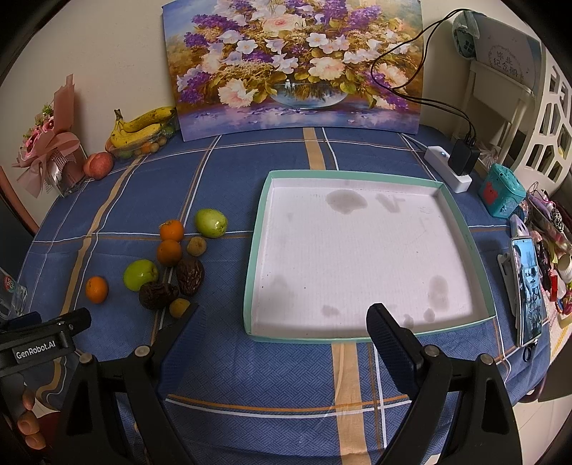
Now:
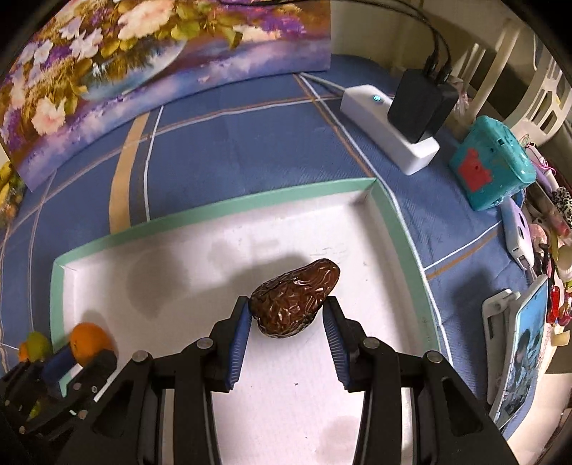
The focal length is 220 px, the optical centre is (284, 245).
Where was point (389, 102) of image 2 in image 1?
[448, 156]
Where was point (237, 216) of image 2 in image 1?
[389, 185]
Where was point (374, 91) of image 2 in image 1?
[442, 150]
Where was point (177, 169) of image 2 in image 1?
[352, 161]
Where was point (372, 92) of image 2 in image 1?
[441, 150]
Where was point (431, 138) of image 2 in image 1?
[468, 175]
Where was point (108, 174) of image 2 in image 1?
[300, 149]
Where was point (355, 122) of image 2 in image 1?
[431, 165]
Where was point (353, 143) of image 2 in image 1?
[431, 174]
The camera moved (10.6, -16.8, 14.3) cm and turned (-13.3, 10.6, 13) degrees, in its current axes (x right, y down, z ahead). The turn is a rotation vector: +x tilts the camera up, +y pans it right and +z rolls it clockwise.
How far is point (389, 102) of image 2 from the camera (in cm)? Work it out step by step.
Match in image 1: (448, 156)
Lens distortion: too large to triangulate
Depth: about 17.7 cm
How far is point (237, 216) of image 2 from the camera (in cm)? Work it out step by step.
Match in image 1: (389, 185)
Lens distortion: too large to triangulate
Depth: about 14.5 cm
